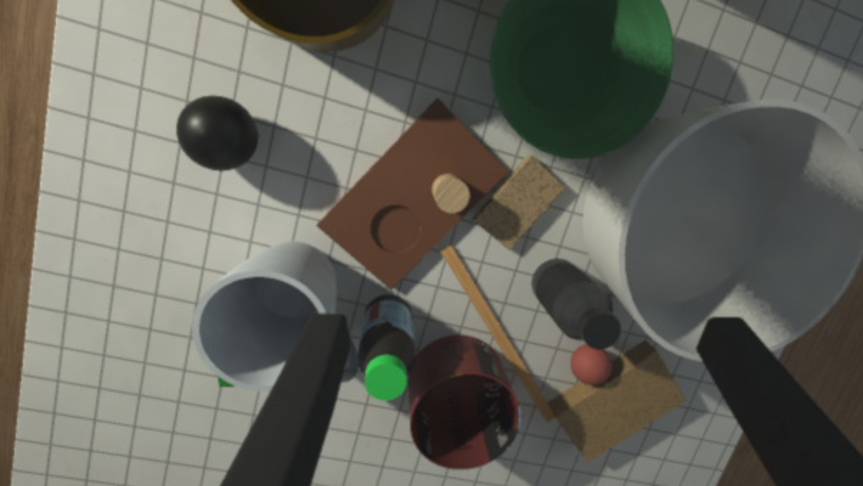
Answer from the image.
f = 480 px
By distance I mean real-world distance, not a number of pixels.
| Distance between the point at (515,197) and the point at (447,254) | 0.081 m |
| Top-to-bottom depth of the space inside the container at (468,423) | 0.066 m |
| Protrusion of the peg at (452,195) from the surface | 0.034 m |
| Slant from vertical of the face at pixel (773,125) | 6° |
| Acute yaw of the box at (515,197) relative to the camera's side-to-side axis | 50° |
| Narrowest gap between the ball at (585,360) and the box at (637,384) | 0.005 m |
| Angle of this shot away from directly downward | 16° |
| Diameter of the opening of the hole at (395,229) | 0.044 m |
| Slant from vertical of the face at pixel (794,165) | 7° |
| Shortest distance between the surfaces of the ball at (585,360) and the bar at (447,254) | 0.040 m |
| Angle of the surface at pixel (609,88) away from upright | 36° |
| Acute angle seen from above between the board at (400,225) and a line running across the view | 46° |
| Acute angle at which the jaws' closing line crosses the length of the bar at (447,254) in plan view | 59° |
